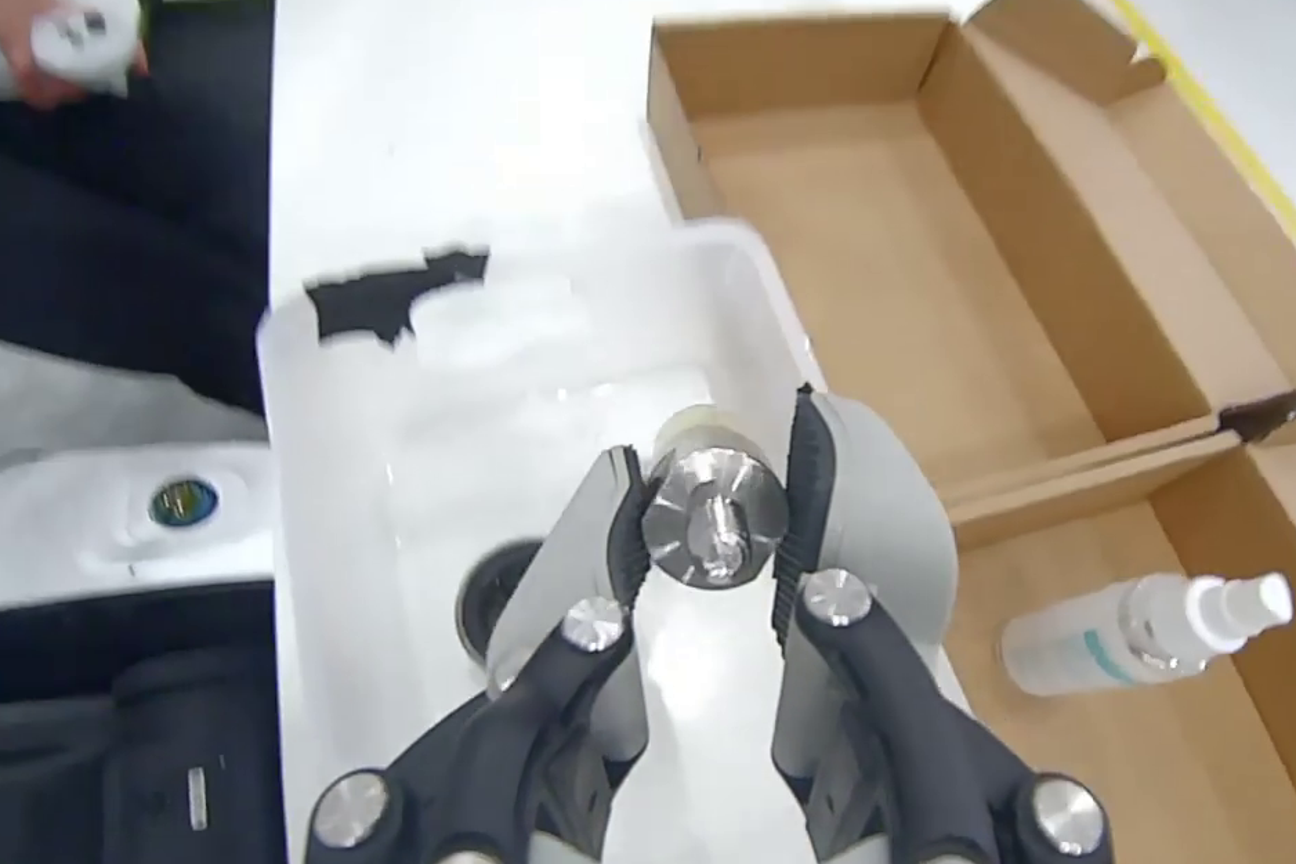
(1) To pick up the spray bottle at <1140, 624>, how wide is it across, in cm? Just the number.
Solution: 4.0
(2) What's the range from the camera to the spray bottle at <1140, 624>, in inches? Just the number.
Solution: 9.3
